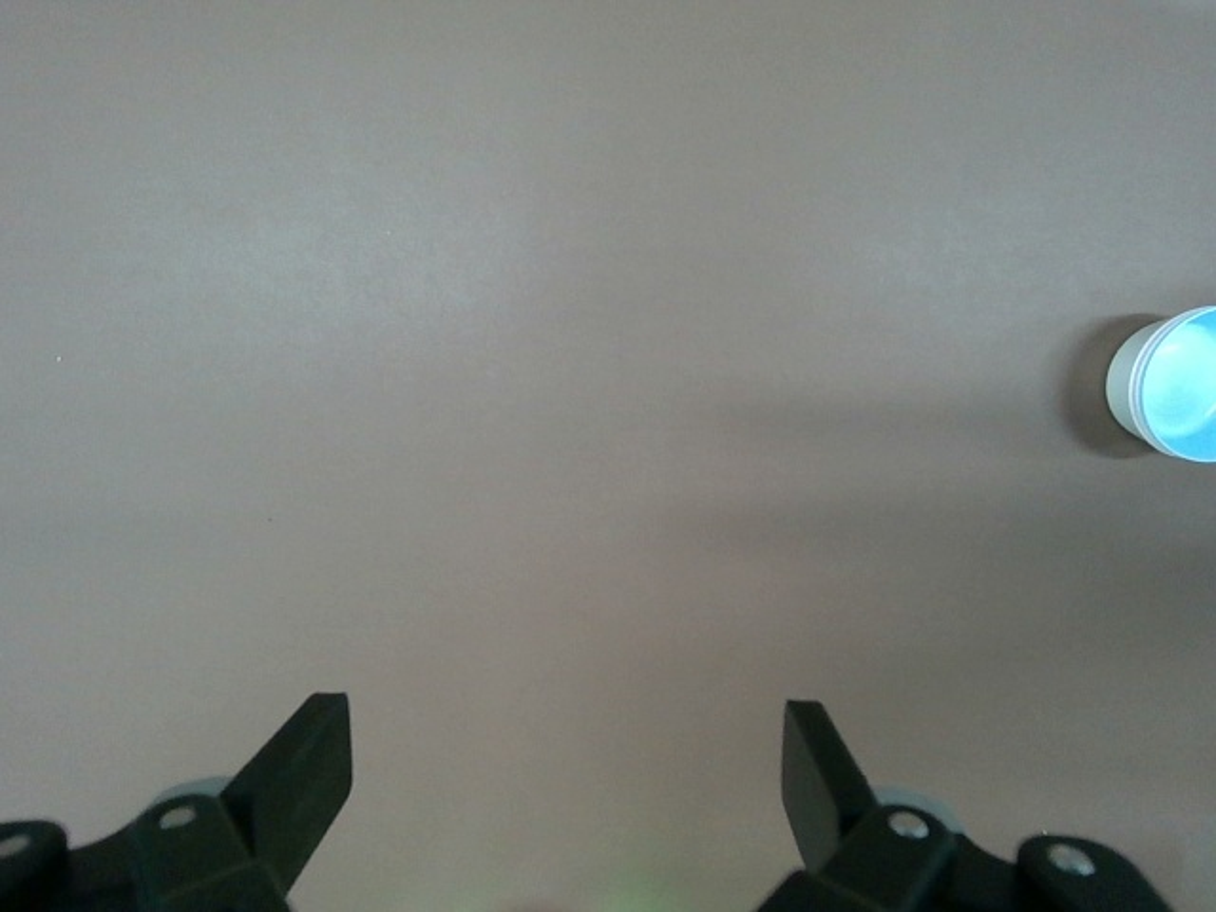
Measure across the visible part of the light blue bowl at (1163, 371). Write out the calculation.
Actual size ≈ 9.9 cm
Edge pixels: (1160, 322), (1160, 451)
Size in pixels = 451 − 322 = 129 px
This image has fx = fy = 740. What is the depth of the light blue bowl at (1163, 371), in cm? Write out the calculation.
Depth = focal length × actual size / size in pixels = 740 × 9.9 / 129 = 56.8 cm
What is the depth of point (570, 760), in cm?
65.3
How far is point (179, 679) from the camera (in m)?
0.631
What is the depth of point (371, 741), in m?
0.645
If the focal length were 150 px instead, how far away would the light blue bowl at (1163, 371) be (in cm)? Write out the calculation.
Depth = focal length × actual size / size in pixels = 150 × 9.9 / 129 = 11.5 cm
